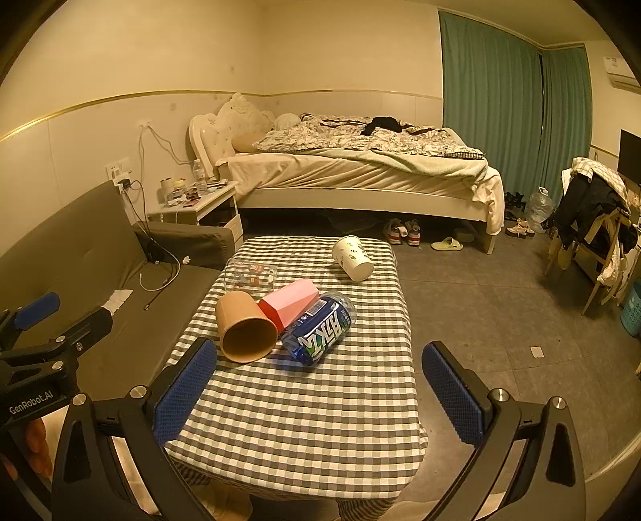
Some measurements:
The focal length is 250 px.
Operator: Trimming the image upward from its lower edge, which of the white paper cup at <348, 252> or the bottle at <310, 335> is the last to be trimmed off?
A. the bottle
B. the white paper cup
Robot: B
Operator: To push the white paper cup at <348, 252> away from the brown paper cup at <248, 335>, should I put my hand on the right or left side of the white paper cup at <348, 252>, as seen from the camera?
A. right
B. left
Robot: B
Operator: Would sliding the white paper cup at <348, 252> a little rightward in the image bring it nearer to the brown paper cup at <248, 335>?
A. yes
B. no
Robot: B
